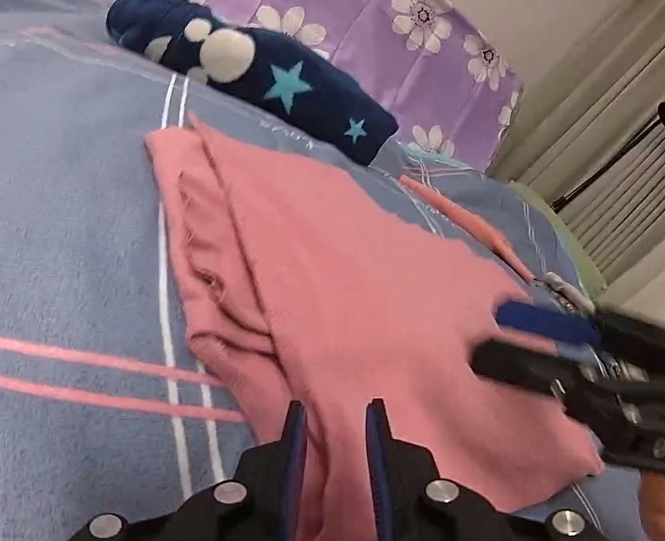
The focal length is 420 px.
### In this image, is the surface at (438, 268) over 200 mm away from the camera?
yes

### how far is it the surface at (642, 32) to the surface at (420, 409)
~1975 mm

### distance camera the surface at (299, 6)
~919 mm

### How far into the scene is the surface at (484, 287), counting from the camera?
~401 mm

### Is the surface at (642, 32) out past 900 mm from the camera?
yes

